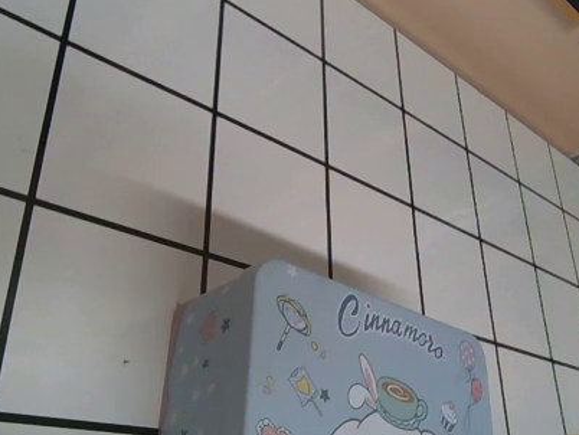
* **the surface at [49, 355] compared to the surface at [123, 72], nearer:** the surface at [49, 355]
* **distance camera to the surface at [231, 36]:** 407 mm
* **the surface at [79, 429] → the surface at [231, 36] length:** 280 mm
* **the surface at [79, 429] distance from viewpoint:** 243 mm
